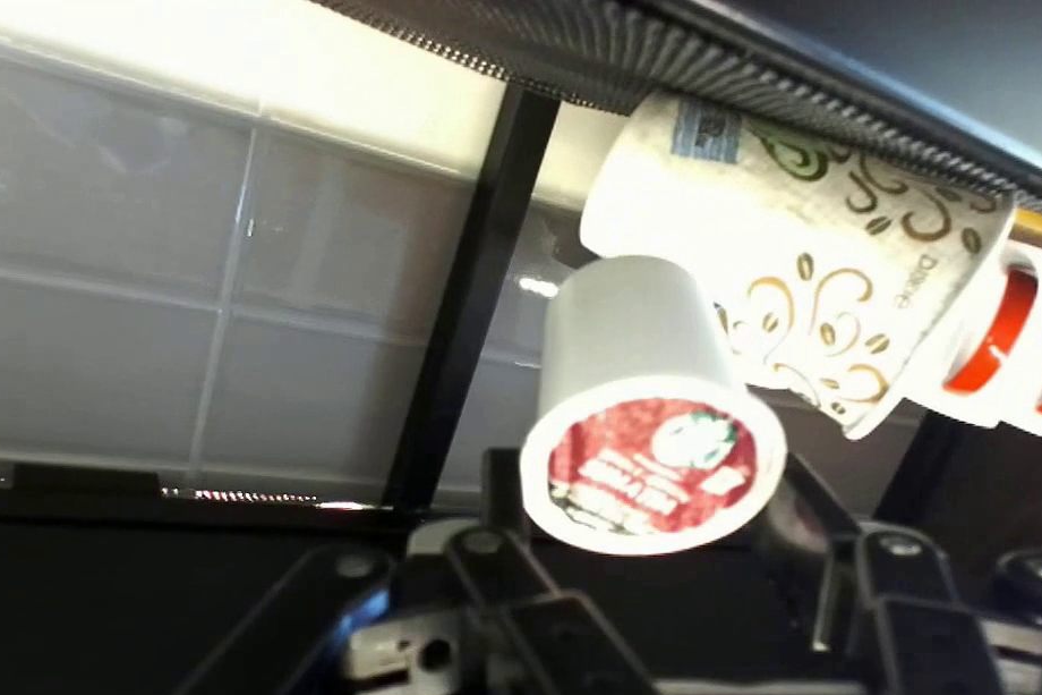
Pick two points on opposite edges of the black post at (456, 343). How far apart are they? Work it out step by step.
Real size ≈ 27.6 cm
Endpoints: (406, 508), (533, 93)
Apparent size = √((533 − 406)² + (508 − 93)²) = 434 px
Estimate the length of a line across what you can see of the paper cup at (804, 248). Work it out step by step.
Real size ≈ 11.3 cm
Endpoints: (615, 145), (935, 321)
Apparent size = √((935 − 615)² + (321 − 145)²) = 365 px
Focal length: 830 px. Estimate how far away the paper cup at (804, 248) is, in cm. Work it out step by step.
Distance = focal length × real size ÷ apparent size = 830 × 11.3 ÷ 365 = 25.7 cm
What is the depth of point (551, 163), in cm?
50.9
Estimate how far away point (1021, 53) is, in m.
0.17
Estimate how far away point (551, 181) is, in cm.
51.6
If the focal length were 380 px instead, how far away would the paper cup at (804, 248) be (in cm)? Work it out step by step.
Distance = focal length × real size ÷ apparent size = 380 × 11.3 ÷ 365 = 11.8 cm
